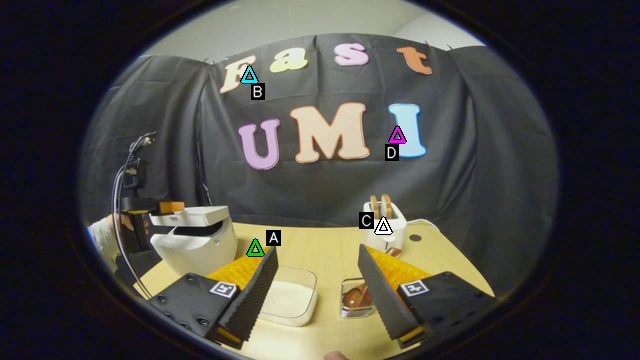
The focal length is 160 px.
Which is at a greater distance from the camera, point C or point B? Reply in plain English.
Point B is farther.
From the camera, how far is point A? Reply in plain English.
Estimated at 56.2 cm.
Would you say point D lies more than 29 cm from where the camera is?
yes
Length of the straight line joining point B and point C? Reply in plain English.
I get 115.9 cm.
